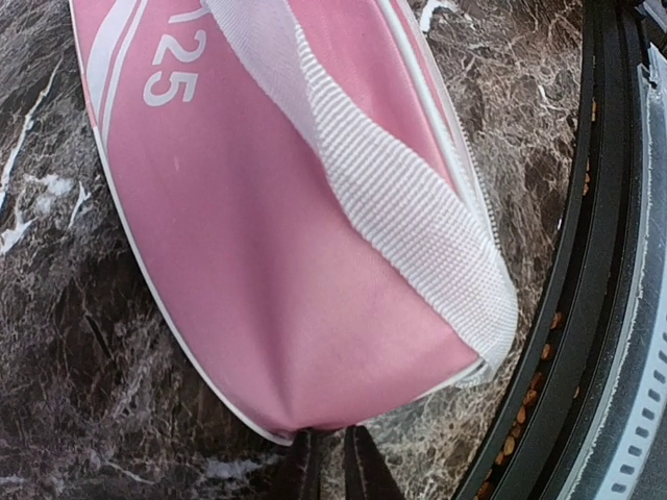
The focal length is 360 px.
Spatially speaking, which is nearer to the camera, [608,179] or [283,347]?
[283,347]

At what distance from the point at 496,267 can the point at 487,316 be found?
0.042 feet

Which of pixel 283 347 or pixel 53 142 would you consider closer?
pixel 283 347

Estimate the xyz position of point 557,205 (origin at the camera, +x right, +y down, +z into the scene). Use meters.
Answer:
(0.106, -0.021, 0.138)

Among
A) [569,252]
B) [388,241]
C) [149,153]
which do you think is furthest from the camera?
[569,252]

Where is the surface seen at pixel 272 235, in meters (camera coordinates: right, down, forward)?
(-0.014, -0.004, 0.092)

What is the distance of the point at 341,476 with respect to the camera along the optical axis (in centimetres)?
10.7

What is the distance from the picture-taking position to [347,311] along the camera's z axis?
0.09 m

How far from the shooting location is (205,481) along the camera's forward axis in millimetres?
101

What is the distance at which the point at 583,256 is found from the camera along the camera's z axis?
0.14 m

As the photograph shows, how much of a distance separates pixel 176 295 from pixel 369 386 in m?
0.06

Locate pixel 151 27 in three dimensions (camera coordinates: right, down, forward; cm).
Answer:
(-6.5, -8.4, 10.6)

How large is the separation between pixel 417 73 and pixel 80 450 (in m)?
0.17

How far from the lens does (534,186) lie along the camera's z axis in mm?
138

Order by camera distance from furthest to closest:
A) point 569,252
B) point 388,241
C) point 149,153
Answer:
1. point 569,252
2. point 149,153
3. point 388,241

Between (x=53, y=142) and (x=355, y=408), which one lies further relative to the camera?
(x=53, y=142)

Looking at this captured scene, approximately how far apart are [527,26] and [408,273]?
0.19 metres

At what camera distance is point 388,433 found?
0.368ft

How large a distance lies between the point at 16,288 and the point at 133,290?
5.6 cm

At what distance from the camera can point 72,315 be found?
0.345ft

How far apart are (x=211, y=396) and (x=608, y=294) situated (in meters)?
0.18

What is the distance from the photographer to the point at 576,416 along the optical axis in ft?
0.40

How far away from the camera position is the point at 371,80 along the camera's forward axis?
8.5 centimetres
